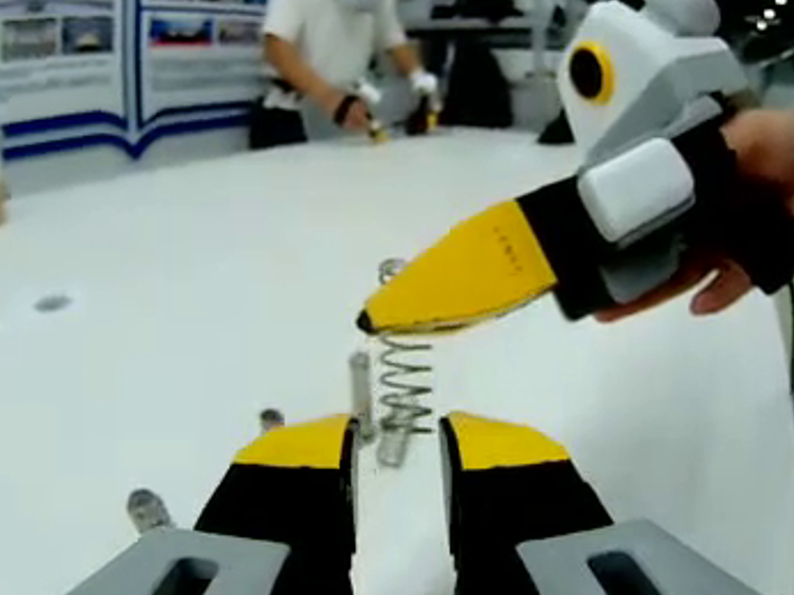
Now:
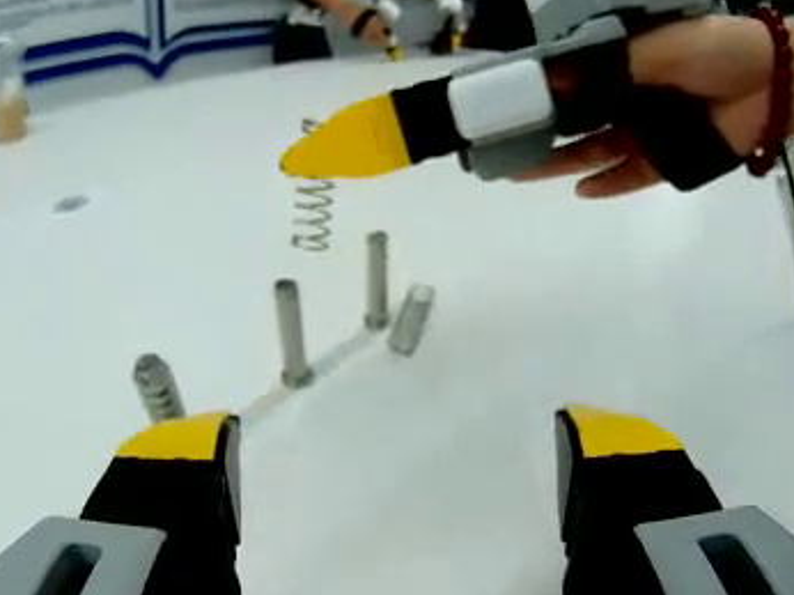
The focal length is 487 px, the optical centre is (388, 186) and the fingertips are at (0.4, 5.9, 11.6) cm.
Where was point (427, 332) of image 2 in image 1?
[414, 443]
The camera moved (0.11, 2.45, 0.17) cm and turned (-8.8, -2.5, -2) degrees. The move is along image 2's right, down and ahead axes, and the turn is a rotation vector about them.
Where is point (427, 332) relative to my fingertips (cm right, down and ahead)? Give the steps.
Match in image 1: (414, 443)
Lens distortion: too large to triangulate
Depth ~ 27.3 cm
Right of the camera ~ 2.2 cm
Down from the camera ~ 8.5 cm
Offset = (right, down, depth) - fingertips = (2.2, 8.5, 27.3) - (0.4, 5.9, 11.6) = (1.8, 2.6, 15.7) cm
If I closed now, would that point be between the fingertips? no
